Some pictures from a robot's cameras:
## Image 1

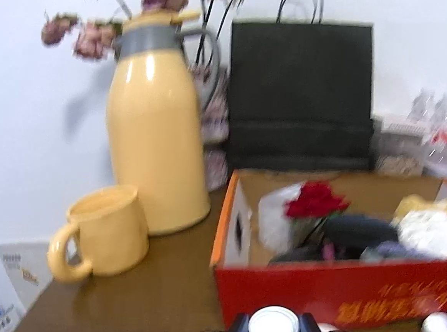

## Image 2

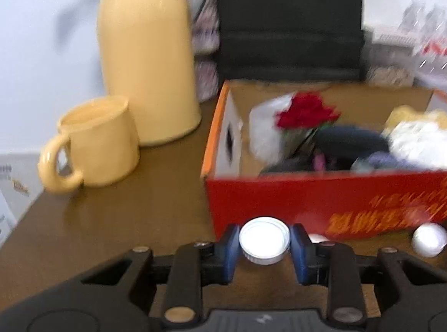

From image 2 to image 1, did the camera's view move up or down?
up

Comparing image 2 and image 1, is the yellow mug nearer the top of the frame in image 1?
no

